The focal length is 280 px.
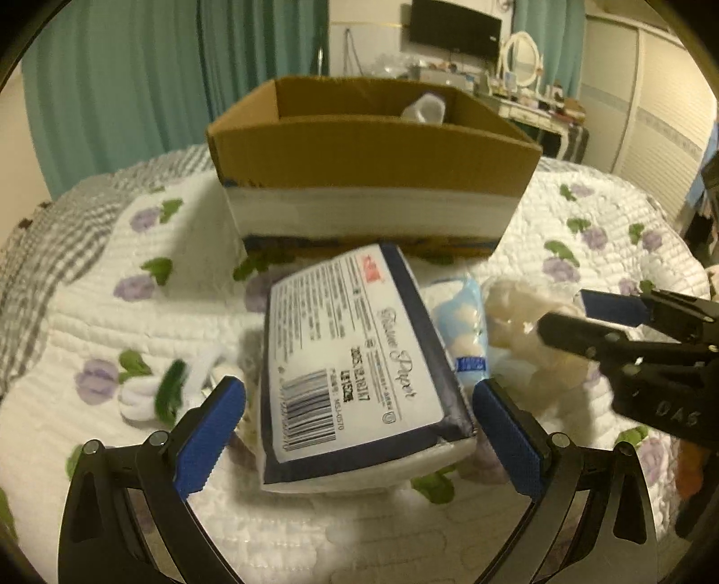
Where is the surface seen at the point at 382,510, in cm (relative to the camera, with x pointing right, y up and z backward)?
(1.3, -10.8, -11.4)

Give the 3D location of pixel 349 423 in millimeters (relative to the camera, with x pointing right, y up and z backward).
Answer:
(-2, -42, -89)

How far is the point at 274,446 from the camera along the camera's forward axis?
95mm

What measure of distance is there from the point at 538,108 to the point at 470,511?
2410 mm

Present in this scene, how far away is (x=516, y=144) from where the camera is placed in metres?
0.13

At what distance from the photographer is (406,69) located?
1264mm

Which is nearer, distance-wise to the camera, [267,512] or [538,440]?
[538,440]

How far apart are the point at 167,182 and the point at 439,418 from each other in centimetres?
42.0

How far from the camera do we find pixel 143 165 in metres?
0.40

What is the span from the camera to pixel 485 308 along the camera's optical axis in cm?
15.6

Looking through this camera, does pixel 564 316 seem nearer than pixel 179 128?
Yes

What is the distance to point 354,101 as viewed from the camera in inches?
9.97

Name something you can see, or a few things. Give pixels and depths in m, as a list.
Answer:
- white sock [139,395]: 0.123 m
- tissue paper pack [359,359]: 0.104 m
- cardboard box [372,157]: 0.143 m

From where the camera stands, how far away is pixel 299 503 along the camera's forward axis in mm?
114

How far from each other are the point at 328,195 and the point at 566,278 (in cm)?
23.9

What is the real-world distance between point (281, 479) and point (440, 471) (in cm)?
9.0

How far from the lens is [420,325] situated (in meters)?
0.11
